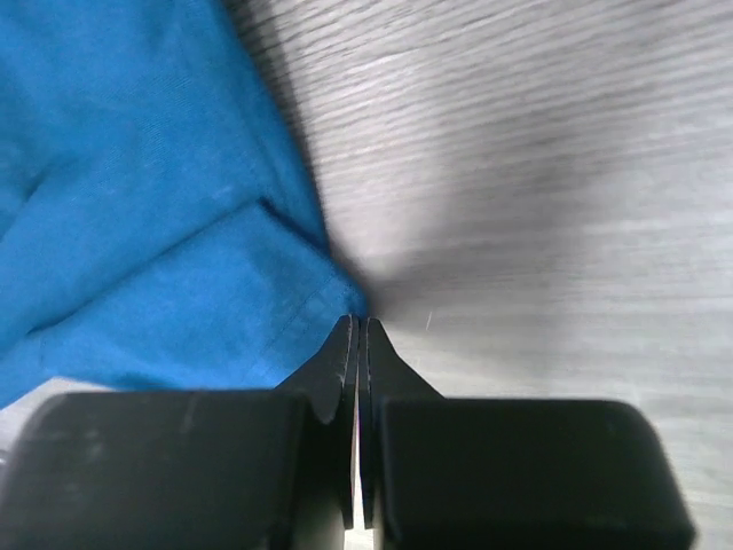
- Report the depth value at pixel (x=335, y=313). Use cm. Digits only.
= 15.7
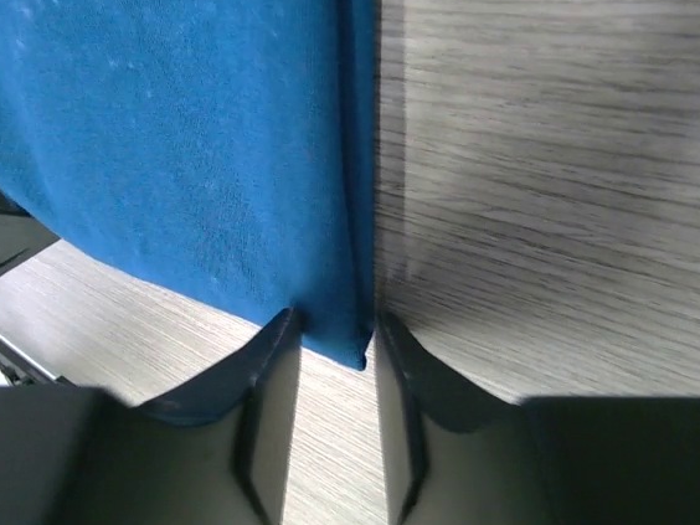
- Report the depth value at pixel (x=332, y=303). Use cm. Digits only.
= 14.5
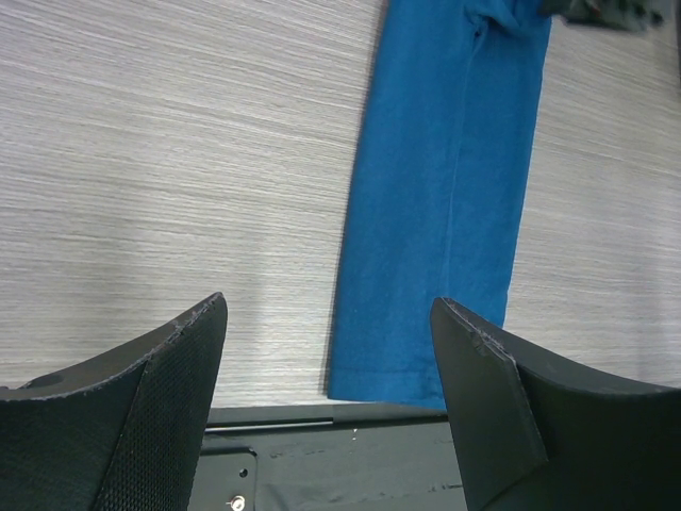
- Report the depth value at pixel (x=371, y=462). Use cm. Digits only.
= 35.4
